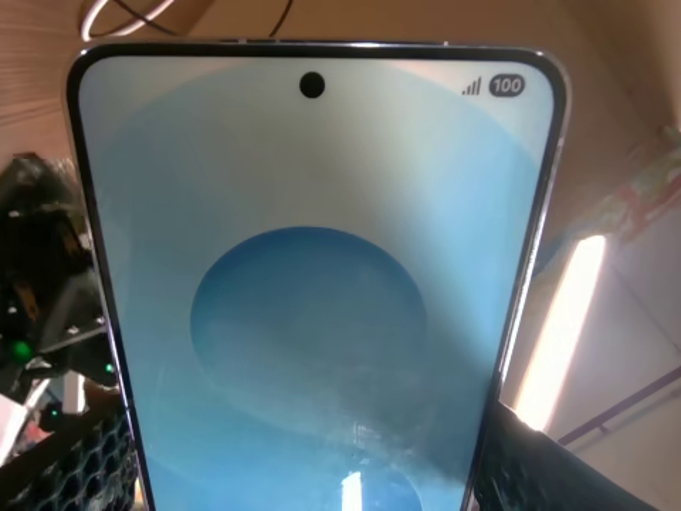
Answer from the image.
Question: Where in the image do you see the flat blue-screened smartphone, and how far from the camera (in centimetres)? Not visible? Then just say 'not visible'.
Answer: (308, 284), 7.8 centimeters

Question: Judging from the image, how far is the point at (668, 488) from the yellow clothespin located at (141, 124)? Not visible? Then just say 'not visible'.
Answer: not visible

